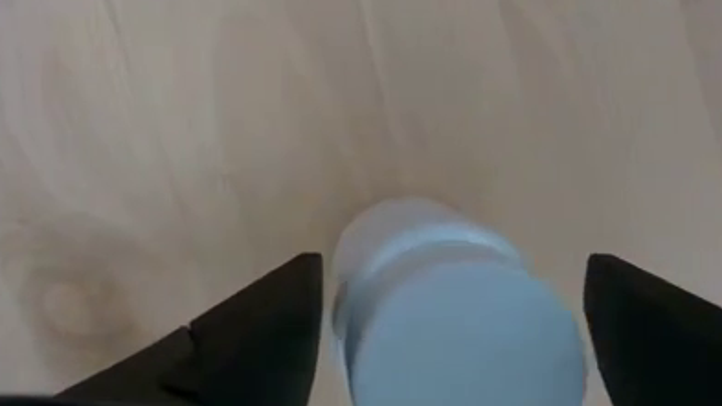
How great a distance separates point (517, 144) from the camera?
166mm

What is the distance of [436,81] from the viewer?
0.534ft

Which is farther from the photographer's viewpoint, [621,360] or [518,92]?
[518,92]

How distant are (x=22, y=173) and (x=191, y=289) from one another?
5.3cm

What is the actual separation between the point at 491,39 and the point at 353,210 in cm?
6.1

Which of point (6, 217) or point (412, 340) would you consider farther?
point (6, 217)

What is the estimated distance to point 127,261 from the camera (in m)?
0.16

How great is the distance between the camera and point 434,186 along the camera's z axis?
0.17 m

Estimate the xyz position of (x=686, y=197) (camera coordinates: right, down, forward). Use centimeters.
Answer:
(9.6, -0.2, 17.1)

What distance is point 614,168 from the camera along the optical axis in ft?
0.55

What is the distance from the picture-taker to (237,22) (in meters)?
0.16

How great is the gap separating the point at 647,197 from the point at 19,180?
0.17 meters

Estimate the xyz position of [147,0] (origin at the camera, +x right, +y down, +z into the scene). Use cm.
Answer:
(-5.6, -5.3, 15.6)

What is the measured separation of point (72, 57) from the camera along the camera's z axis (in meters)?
0.16

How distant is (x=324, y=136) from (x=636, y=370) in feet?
0.33

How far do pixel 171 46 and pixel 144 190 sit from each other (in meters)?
0.04

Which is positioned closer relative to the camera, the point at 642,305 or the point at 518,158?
the point at 642,305

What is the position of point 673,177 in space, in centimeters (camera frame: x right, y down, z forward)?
(9.2, -0.8, 17.0)

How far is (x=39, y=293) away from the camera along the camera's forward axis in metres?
0.16

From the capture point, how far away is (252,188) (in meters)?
0.16

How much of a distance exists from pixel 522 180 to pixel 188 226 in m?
0.09
